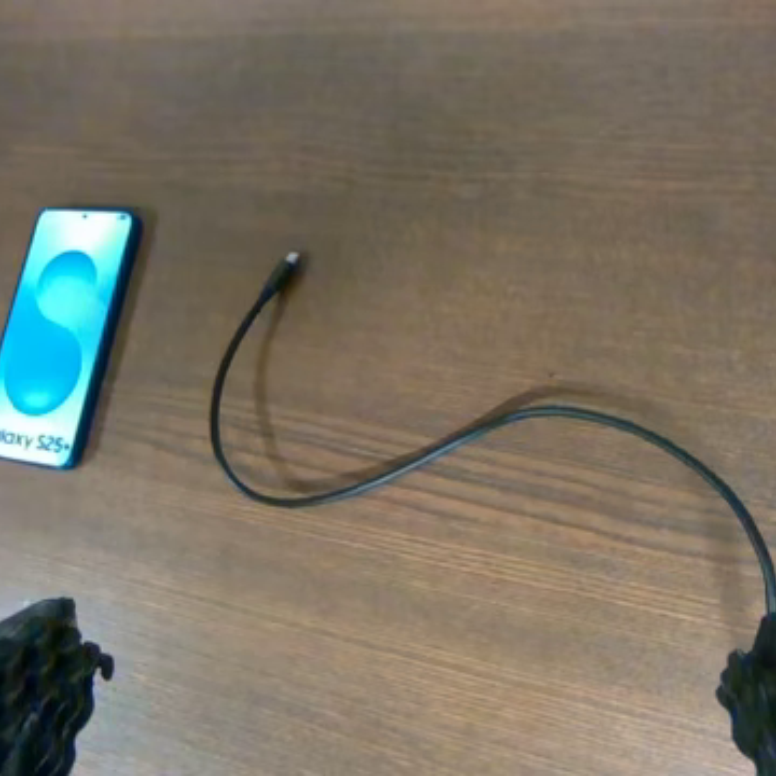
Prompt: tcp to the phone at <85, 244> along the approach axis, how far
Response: 35.1 centimeters.

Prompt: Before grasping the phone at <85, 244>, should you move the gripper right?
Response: No.

